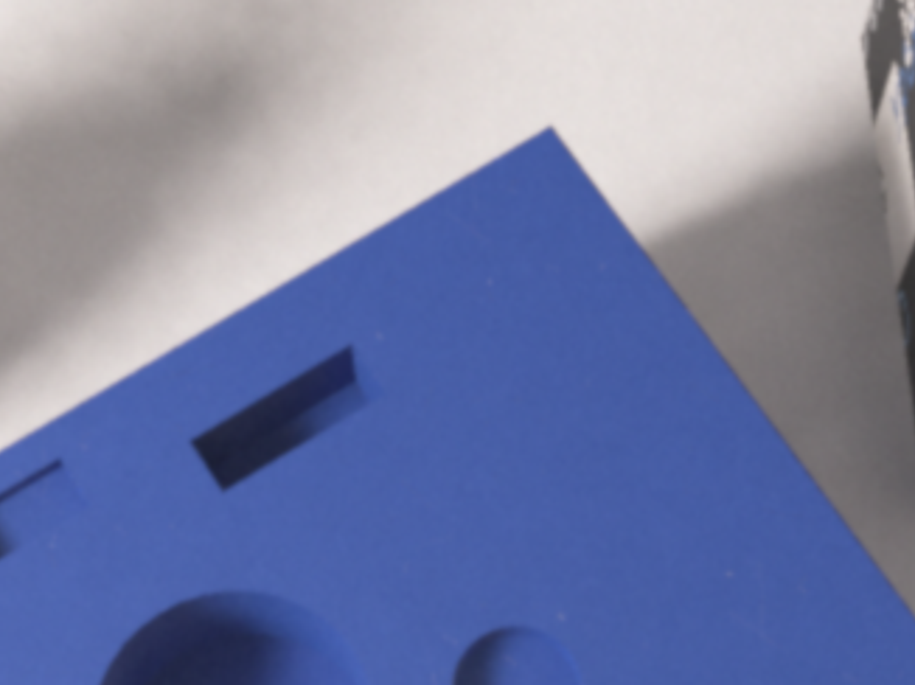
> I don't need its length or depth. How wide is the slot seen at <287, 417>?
about 0.9 centimeters
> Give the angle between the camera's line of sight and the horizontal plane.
about 68 deg
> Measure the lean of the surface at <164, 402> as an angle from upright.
about 90 deg
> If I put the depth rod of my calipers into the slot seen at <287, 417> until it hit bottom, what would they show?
about 1.4 centimeters
